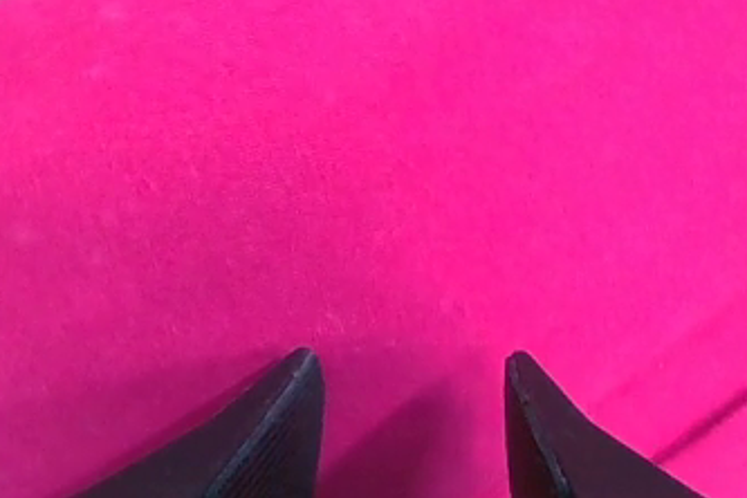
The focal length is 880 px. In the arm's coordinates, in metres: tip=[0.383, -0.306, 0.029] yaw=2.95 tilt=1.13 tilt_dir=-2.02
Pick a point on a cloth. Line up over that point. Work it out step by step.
Cloth: at (739, 106)
Going straight down, the gripper lands at: (374, 377)
Gap right in the image ≈ 0.093 m
Gap up in the image ≈ 0.067 m
Image right, in the arm's axes = (cos(yaw), sin(yaw)) = (cos(2.95), sin(2.95)) = (-0.982, 0.190)
Image up, in the arm's axes = (-sin(yaw), cos(yaw)) = (-0.190, -0.982)
Move = gap right · image right + gap up · image up = 0.093 · (-0.982, 0.190) + 0.067 · (-0.190, -0.982) = (-0.104, -0.048) m
Target = tip + move = (0.383, -0.306) + (-0.104, -0.048) = (0.279, -0.354) m
Length of the move = √((-0.104)² + (-0.048)²) = 0.115 m
Lined up already (within 0.02 m)? 0.115 ≥ 0.02, so no
